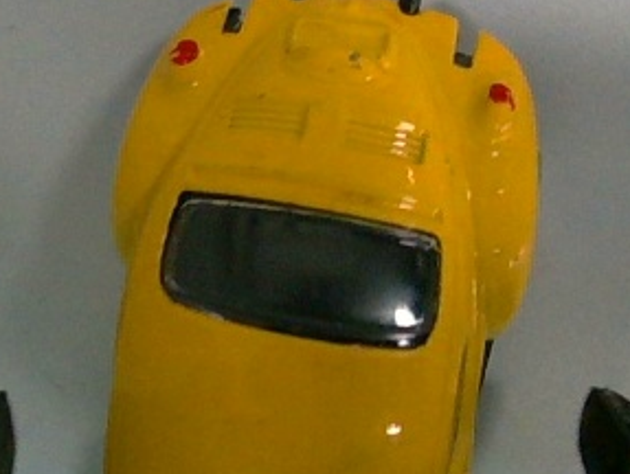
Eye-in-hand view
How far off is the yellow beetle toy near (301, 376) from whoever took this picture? about 0.081 meters
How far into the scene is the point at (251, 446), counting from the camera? about 0.083 meters
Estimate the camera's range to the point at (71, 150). about 0.117 meters
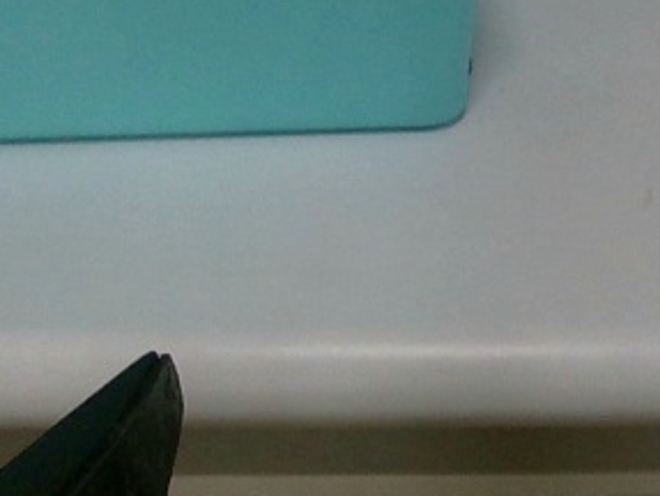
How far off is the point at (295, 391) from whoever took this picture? about 0.228 meters
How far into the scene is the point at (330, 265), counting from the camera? about 0.250 meters
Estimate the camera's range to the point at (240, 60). about 0.280 meters
